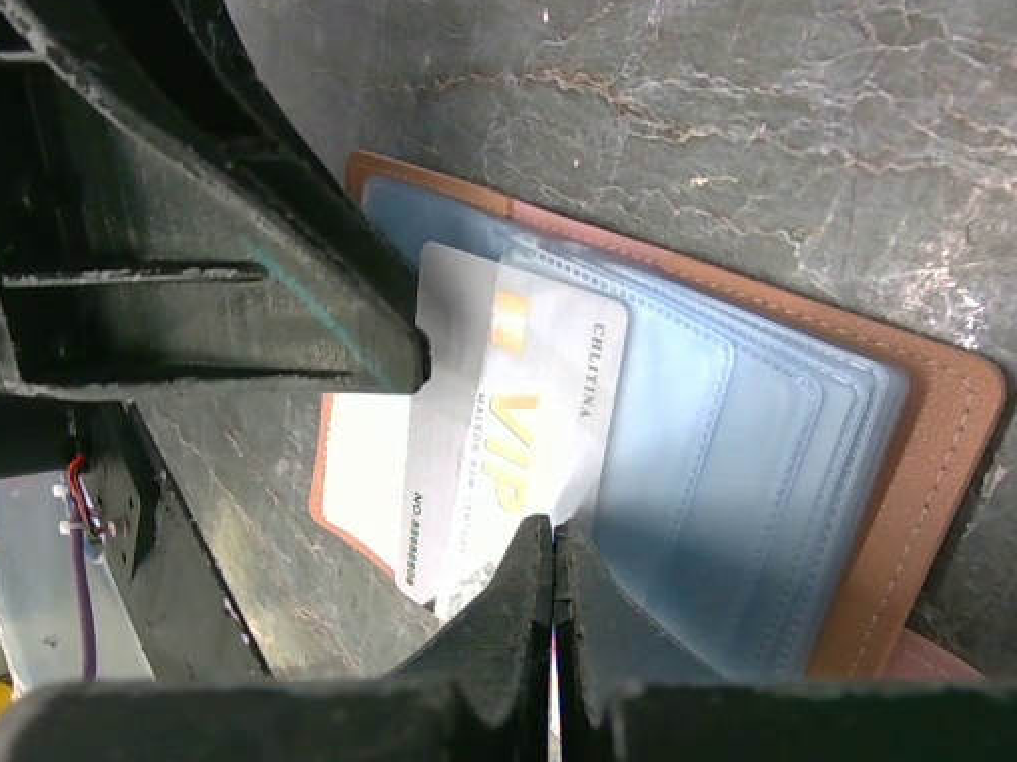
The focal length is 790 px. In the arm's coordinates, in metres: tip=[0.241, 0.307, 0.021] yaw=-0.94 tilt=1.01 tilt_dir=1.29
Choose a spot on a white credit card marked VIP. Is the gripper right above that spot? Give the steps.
White credit card marked VIP: at (506, 432)
Spot straight below the gripper: (603, 522)
Offset right in the image ≈ -0.014 m
Offset up in the image ≈ 0.019 m
Image right, in the arm's axes = (cos(yaw), sin(yaw)) = (cos(-0.94), sin(-0.94)) = (0.590, -0.808)
Image up, in the arm's axes = (-sin(yaw), cos(yaw)) = (0.808, 0.590)
Move = offset right × image right + offset up × image up = -0.014 × (0.590, -0.808) + 0.019 × (0.808, 0.590) = (0.007, 0.023) m
New position = tip + move = (0.241, 0.307) + (0.007, 0.023) = (0.248, 0.330) m
Length of the move = √(0.007² + 0.023²) = 0.024 m
Lined up (within 0.02 m)? 0.024 ≥ 0.02, so no
